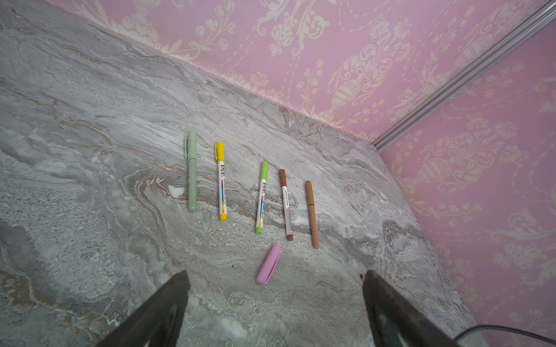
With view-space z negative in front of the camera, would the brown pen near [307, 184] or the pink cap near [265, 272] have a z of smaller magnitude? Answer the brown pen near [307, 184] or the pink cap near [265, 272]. The pink cap.
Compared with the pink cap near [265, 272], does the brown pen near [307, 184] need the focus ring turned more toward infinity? Yes.
